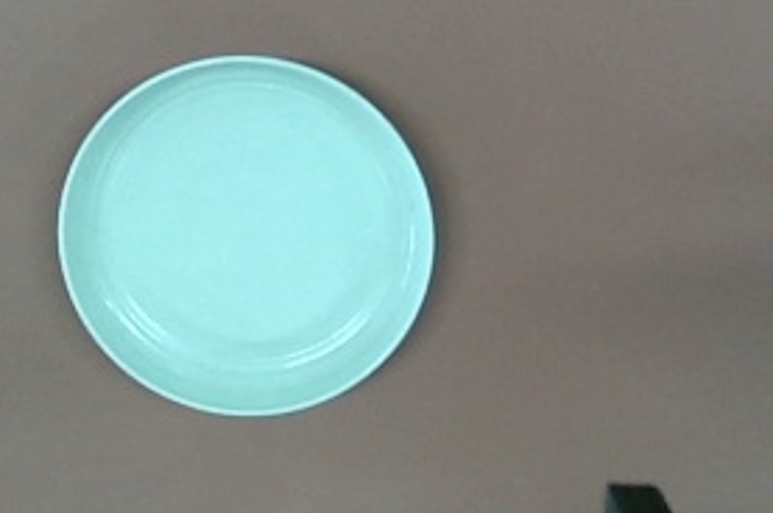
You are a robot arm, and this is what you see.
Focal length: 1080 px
Could you tell me whether the blue plate would fit into a gap 10 cm wide?
1: Yes
2: No
-> 2: No
How far away from the viewer does the blue plate sit?
1: 7.0 cm
2: 29.1 cm
3: 14.3 cm
4: 59.1 cm
-> 4: 59.1 cm
